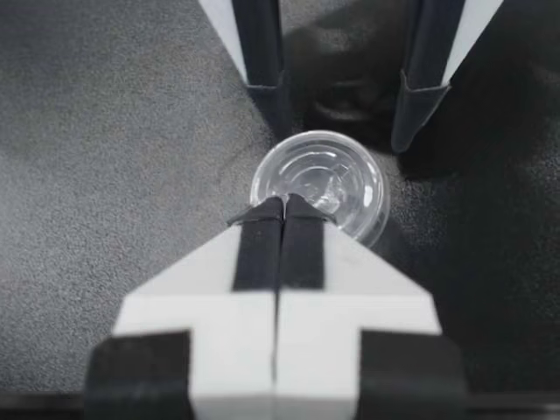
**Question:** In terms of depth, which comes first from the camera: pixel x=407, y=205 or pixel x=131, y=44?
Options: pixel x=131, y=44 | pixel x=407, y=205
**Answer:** pixel x=407, y=205

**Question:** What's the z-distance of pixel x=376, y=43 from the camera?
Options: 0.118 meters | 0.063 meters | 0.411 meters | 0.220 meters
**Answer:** 0.220 meters

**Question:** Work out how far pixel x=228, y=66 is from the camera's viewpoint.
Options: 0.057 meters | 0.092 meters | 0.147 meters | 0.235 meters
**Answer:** 0.235 meters

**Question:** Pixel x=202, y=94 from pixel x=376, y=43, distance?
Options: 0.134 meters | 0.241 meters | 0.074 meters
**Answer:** 0.074 meters

